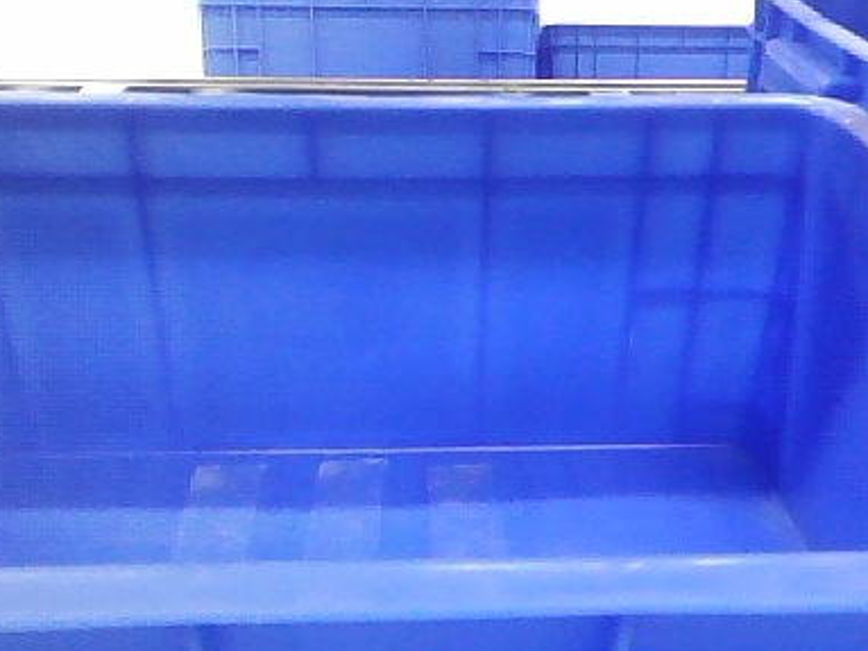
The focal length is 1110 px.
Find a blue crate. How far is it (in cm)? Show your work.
Location: (264, 26)
Edges: (202, 27), (537, 31)
Size in pixels = sqrt((537 - 202)^2 + (31 - 27)^2) = 335 px
Actual size: about 42.4 cm
Depth = focal length * actual size / size in pixels = 1110 * 42.4 / 335 = 140.5 cm
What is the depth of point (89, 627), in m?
0.17
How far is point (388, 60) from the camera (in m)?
1.44
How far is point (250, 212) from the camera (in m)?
0.45
